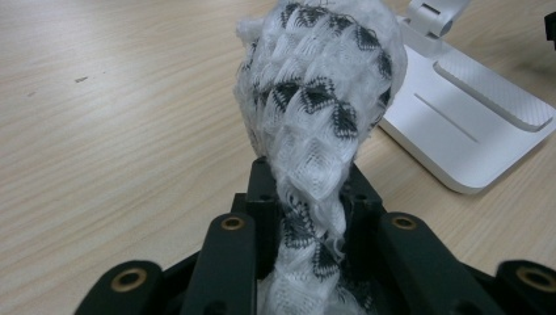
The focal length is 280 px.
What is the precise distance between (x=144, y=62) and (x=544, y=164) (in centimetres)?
31.4

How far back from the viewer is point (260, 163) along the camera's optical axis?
0.323 feet

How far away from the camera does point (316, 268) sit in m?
0.073

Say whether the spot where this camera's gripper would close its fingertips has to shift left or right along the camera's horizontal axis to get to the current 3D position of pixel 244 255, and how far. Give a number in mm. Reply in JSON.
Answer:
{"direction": "left", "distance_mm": 17}

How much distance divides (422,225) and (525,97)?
0.219m

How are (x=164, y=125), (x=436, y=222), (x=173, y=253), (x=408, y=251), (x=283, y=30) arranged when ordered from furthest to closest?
(x=164, y=125) → (x=436, y=222) → (x=173, y=253) → (x=283, y=30) → (x=408, y=251)

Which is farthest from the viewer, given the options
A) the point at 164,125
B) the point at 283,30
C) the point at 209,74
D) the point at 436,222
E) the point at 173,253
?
the point at 209,74

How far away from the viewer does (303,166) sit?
0.244 ft

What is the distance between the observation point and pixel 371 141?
0.201m

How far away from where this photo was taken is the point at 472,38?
310mm

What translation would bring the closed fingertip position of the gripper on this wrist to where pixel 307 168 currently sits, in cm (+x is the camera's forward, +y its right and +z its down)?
(-3.8, -0.3, -0.4)

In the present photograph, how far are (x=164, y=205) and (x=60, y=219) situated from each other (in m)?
0.051

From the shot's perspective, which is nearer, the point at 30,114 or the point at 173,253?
the point at 173,253

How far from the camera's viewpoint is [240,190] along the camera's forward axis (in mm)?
166

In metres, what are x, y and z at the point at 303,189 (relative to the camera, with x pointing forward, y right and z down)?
(0.074, 0.007, 0.008)

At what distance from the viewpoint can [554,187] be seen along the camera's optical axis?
193 mm

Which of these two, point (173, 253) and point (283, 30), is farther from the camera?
point (173, 253)

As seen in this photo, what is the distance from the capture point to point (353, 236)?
0.261ft

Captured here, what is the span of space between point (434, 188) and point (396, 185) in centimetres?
2.6

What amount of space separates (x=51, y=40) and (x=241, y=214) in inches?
10.47

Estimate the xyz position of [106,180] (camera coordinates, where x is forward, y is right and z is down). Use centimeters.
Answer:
(16.1, -9.7, 1.3)

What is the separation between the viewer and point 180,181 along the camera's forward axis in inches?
6.52

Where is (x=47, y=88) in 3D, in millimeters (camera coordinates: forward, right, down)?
(201, -163, -49)

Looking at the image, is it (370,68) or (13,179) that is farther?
(13,179)

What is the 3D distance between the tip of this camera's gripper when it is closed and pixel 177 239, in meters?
0.078

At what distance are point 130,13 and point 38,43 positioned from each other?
0.082 m

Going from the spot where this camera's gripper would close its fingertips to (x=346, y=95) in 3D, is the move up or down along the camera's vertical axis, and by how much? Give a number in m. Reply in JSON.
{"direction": "up", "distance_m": 0.024}
